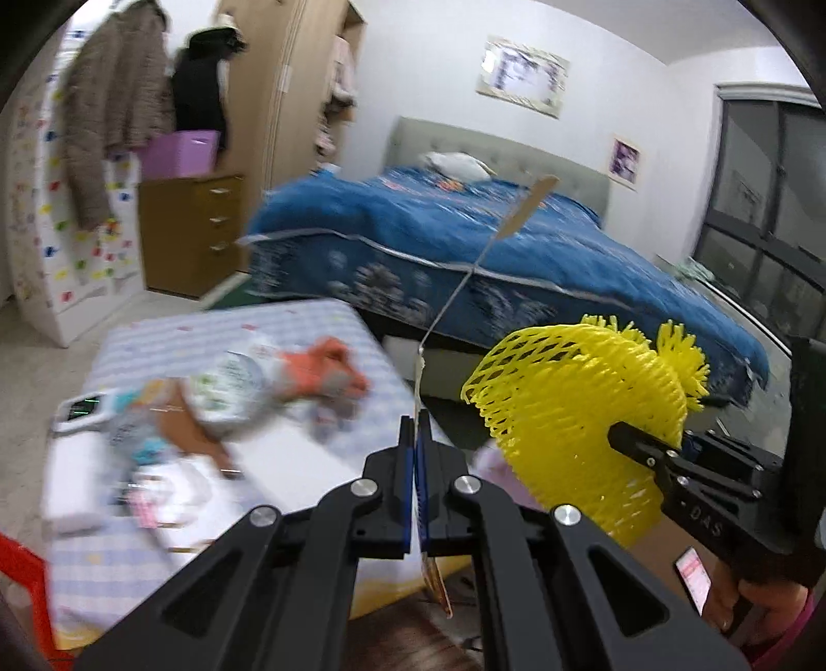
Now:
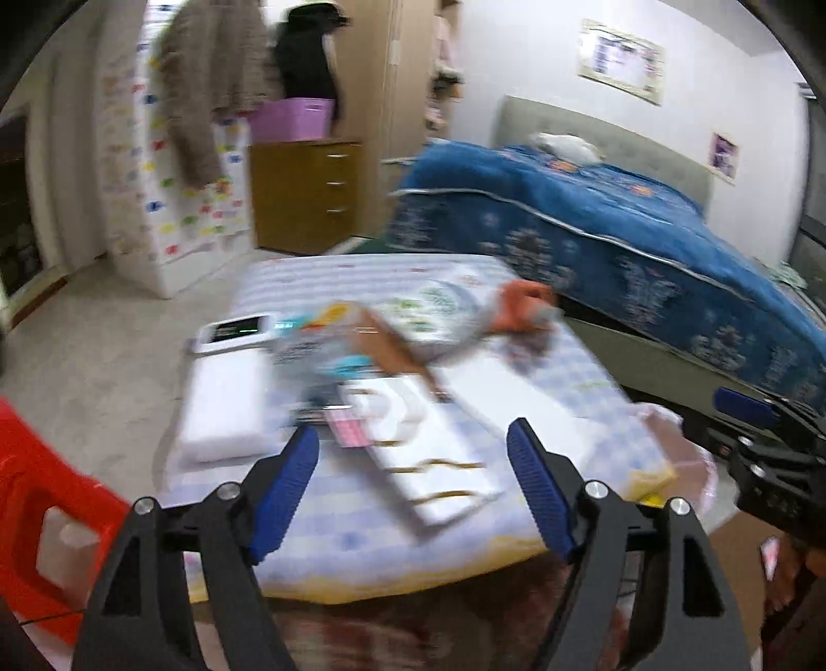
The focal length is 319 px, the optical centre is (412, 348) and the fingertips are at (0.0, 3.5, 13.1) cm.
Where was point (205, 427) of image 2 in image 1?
[55, 505]
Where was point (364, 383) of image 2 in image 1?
[154, 469]
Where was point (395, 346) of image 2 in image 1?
[194, 424]
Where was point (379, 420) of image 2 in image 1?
[164, 504]
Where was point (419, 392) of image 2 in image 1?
[207, 472]
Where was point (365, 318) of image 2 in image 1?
[176, 394]
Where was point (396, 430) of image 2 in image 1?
[178, 513]
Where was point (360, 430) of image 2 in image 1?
[149, 513]
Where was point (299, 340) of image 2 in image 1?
[125, 420]
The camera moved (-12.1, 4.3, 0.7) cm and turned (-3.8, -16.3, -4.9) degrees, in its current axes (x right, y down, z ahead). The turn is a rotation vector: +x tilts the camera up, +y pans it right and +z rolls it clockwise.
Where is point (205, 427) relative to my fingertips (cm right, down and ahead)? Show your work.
In image 1: (55, 505)
Lens distortion: too large to triangulate
Depth ≈ 19.4 cm
Right of the camera ≈ -15.2 cm
Down from the camera ≈ 5.8 cm
From the fingertips = (right, down, depth) - fingertips = (-15.2, 5.8, 19.4) - (0.0, 3.5, 13.1) = (-15.2, 2.3, 6.3) cm
Would closing now pinch that exact spot? no
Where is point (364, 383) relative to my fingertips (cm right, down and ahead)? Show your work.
In image 1: (154, 469)
Lens distortion: too large to triangulate
Depth ≈ 23.1 cm
Right of the camera = (x - centre x) × depth / focal length = (364 - 412) × 23.1 / 319 = -3.5 cm
Down from the camera = (y - centre y) × depth / focal length = (383 - 348) × 23.1 / 319 = 2.5 cm
From the fingertips = (right, down, depth) - fingertips = (-3.5, 2.5, 23.1) - (0.0, 3.5, 13.1) = (-3.5, -1.0, 10.0) cm
Would closing now pinch that exact spot? no
